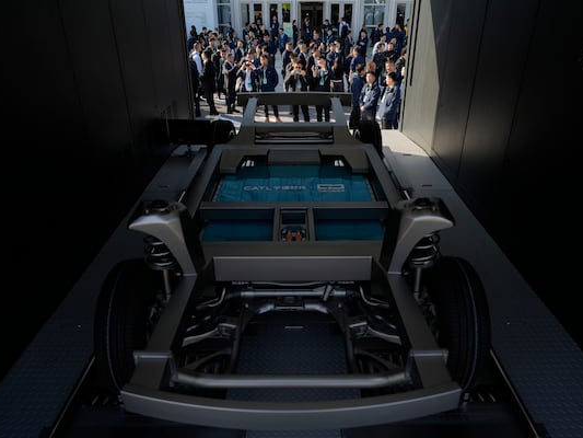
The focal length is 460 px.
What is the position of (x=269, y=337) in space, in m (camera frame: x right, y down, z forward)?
(-0.14, 0.76, 2.94)

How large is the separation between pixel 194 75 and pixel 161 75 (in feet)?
12.5

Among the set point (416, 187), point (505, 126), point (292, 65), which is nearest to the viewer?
point (505, 126)

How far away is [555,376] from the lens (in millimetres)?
2644

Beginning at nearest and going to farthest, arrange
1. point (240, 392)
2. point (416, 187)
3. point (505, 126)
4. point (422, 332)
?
1. point (422, 332)
2. point (240, 392)
3. point (505, 126)
4. point (416, 187)

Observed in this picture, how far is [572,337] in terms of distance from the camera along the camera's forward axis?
2.98m

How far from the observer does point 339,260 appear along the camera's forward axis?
2.61m

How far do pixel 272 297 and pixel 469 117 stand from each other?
3.53 meters

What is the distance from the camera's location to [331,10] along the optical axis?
70.1 ft

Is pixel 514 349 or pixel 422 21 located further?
pixel 422 21

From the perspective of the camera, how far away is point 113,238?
4335mm

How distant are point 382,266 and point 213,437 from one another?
1.22 meters

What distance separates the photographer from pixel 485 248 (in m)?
4.16

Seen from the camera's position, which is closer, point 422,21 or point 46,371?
point 46,371

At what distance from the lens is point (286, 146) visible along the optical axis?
4704mm

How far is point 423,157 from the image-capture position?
6643 mm

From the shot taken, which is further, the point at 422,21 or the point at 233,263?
the point at 422,21

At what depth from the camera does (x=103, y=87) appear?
4.37 metres

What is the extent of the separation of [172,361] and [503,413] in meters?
1.62

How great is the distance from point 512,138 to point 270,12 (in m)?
19.6

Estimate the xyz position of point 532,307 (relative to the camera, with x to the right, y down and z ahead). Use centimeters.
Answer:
(175, 64, 332)

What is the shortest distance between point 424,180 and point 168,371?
4.52 metres

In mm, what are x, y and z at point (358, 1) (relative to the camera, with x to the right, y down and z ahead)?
(3033, -9857, 20765)
